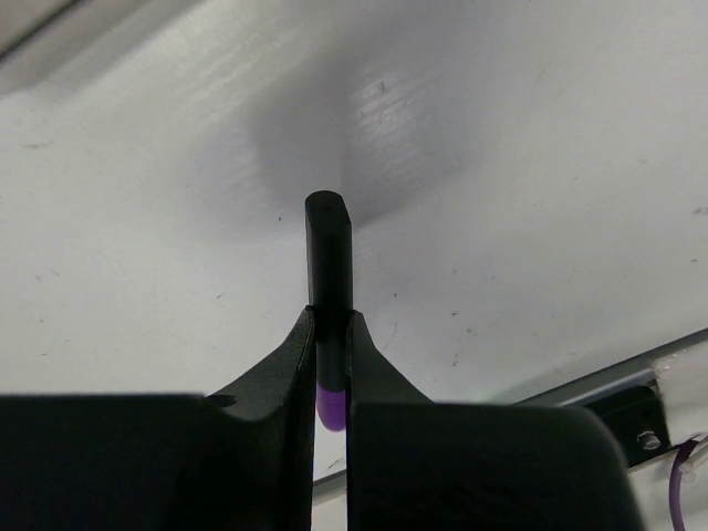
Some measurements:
Distance of point [360, 20] from the lens? Report lengths in centimetres. Round it.
Answer: 14 cm from the camera.
Which would the camera see as farther away: point [648, 337] or point [45, 33]?
Answer: Point [648, 337] lies farther out.
Kindly provide the distance between point [360, 20] and point [138, 354]. Report lengths in centimetres. Round it.
Answer: Looks like 18 cm.
How far off is point [370, 39] from whoever took this picture? Report lengths in centimetres. Round it.
Answer: Looks like 14 cm.
How far does point [110, 176] sit from point [370, 39]? Report lengths in centimetres. Round it.
Answer: It comes to 10 cm.
Tell me the depth offset from point [110, 176] to point [138, 354]. Report lengths in centimetres. Round it.
Answer: It's 5 cm farther away.
Estimate depth: point [191, 387]. Report lengths in centimetres. Round it.
Answer: About 23 cm.
